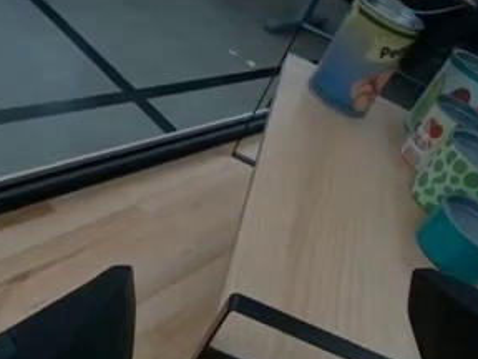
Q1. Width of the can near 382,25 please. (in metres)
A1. 0.066 meters

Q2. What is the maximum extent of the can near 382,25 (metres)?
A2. 0.111 meters

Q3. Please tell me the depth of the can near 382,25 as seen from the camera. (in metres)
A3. 0.469 meters

